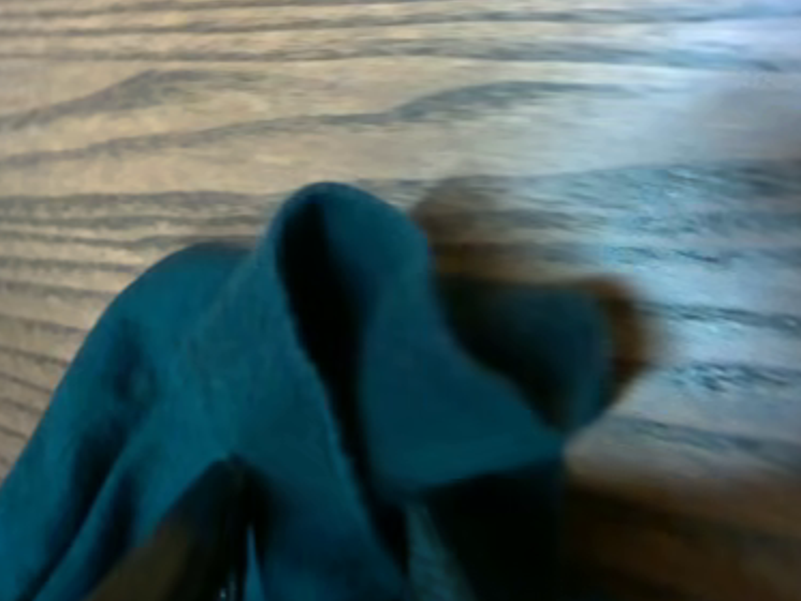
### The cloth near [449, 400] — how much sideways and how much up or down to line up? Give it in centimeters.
right: 1.9cm, up: 0.9cm

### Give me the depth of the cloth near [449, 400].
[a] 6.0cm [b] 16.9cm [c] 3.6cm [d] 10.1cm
d

